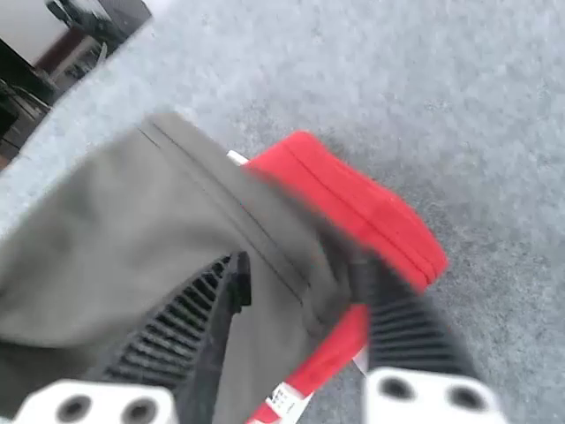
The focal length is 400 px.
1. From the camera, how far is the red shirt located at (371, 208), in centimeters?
24 centimeters, roughly.
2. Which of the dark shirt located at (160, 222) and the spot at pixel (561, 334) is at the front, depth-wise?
The closer one is the dark shirt located at (160, 222).
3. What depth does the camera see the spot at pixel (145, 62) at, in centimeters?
About 40 centimeters from the camera.
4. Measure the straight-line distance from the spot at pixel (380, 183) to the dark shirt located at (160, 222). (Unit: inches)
~7 inches
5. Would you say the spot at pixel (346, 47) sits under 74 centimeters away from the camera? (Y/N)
Y
